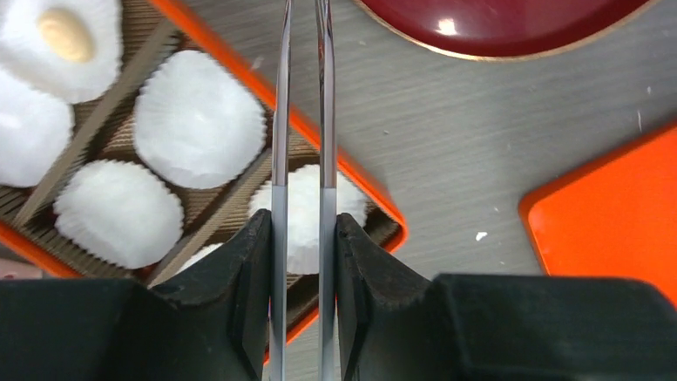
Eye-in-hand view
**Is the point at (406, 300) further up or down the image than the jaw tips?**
Down

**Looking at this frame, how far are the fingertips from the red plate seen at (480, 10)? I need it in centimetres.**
22.0cm

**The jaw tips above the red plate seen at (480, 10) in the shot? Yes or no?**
No

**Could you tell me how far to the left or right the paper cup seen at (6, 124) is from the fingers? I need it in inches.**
8.9in to the left

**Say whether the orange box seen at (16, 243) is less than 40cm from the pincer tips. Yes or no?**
Yes

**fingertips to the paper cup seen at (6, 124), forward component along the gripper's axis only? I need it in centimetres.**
12.8cm

